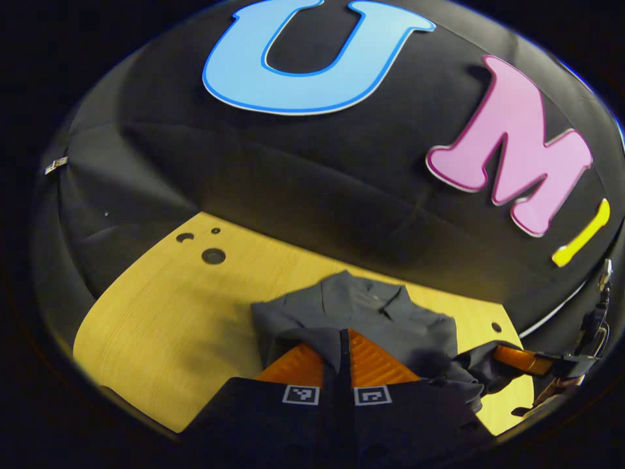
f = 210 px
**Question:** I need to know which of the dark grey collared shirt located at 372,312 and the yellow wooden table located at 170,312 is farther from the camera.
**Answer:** The dark grey collared shirt.

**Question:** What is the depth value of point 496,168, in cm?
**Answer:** 21.1 centimetres.

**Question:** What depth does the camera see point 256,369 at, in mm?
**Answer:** 235 millimetres.

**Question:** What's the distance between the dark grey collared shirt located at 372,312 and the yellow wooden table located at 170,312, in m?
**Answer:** 0.381 metres.

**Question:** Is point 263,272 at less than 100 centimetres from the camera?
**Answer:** Yes.

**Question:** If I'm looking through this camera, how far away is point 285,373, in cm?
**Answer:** 8.3 centimetres.

